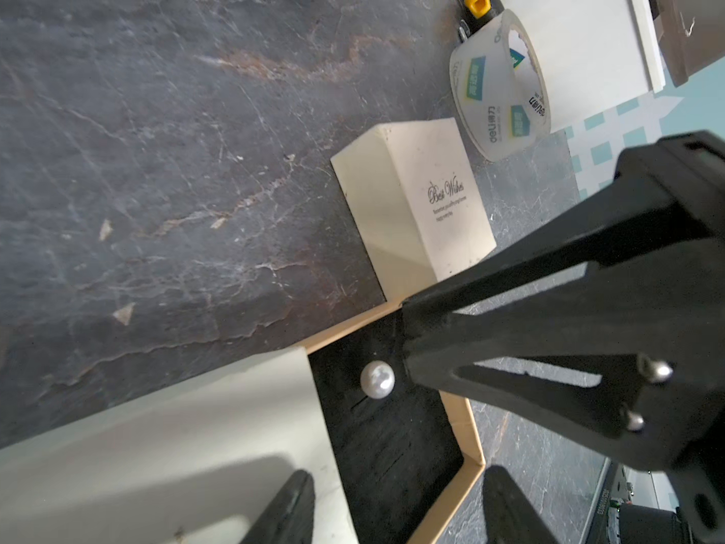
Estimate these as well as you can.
**If a tag for the gripper must sit beside it facing away from the white tape roll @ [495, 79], should it go on the gripper's right or left side?**
left

**If you pull the white tape roll toward the centre of the photo, on which side of it are you, left or right?**
left

